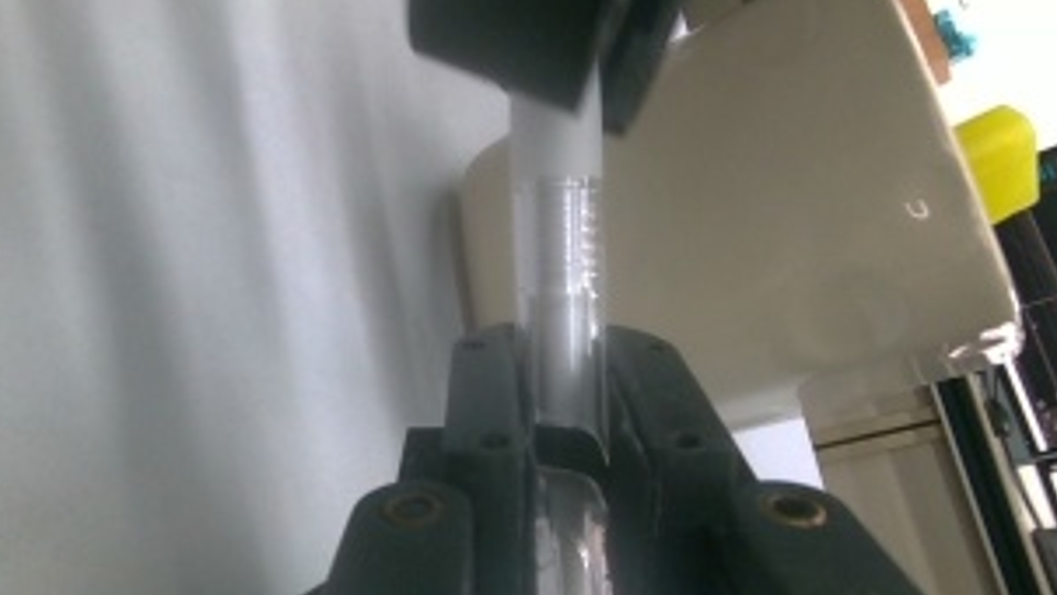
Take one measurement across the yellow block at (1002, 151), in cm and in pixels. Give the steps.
Physical size ≈ 2.1 cm
Edge pixels: (987, 115), (1024, 206)
Size in the image = √((1024 − 987)² + (206 − 115)²) = 98 px
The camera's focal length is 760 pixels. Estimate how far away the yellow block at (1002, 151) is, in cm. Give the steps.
Distance = focal length × physical size ÷ size in the image = 760 × 2.1 ÷ 98 = 16.3 cm
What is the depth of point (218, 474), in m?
0.120
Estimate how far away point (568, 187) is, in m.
0.090
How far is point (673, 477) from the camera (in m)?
0.073
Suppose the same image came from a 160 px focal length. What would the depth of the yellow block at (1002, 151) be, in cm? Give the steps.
Distance = focal length × physical size ÷ size in the image = 160 × 2.1 ÷ 98 = 3.4 cm
